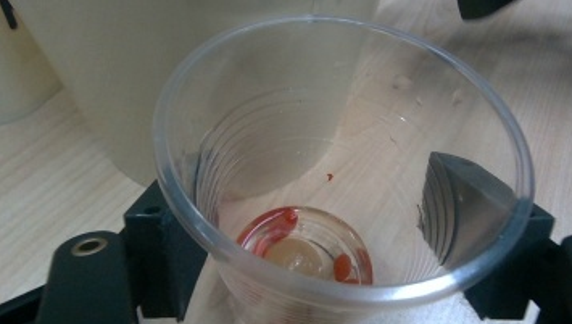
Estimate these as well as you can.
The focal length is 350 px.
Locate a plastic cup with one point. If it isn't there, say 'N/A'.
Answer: (342, 181)
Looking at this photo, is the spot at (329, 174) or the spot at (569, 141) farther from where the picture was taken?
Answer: In this photo, of the spot at (329, 174) and the spot at (569, 141), the more distant one is the spot at (569, 141).
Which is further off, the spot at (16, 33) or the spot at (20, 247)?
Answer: From the camera's viewpoint, the farther of the spot at (16, 33) and the spot at (20, 247) is the spot at (16, 33).
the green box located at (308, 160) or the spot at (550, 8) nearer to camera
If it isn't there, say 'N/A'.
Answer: N/A
